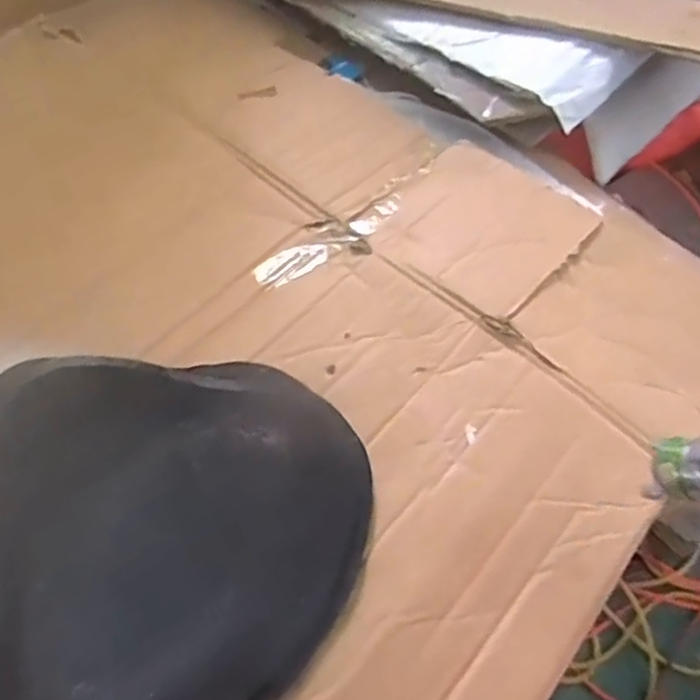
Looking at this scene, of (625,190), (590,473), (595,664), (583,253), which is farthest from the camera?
(625,190)

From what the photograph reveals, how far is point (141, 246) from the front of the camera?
79.2 cm

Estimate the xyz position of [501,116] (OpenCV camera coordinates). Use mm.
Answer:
(208, -320, 912)

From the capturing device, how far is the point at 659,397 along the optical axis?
2.407ft

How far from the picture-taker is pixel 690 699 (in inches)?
49.85

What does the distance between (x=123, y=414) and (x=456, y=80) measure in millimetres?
627

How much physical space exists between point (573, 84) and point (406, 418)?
1.798ft

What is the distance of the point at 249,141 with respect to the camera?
2.943 ft

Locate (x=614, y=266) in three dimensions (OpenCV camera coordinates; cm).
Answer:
(31.2, -10.0, 80.8)

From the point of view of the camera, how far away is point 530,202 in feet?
2.809

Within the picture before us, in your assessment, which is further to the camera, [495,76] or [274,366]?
[495,76]

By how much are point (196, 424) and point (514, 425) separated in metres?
0.312

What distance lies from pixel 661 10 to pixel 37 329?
36.37 inches

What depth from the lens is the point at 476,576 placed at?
0.632 meters

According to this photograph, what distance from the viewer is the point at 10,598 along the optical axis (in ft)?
1.944

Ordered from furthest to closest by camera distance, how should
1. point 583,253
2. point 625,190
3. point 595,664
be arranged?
point 625,190
point 595,664
point 583,253

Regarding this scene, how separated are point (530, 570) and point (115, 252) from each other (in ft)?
1.823

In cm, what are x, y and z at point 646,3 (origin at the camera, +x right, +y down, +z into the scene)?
(42.2, -49.4, 93.6)

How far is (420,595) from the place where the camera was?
62.1 centimetres

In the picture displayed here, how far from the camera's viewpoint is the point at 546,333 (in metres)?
0.746

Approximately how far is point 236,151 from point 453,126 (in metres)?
0.314

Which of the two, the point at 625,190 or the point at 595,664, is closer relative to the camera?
the point at 595,664
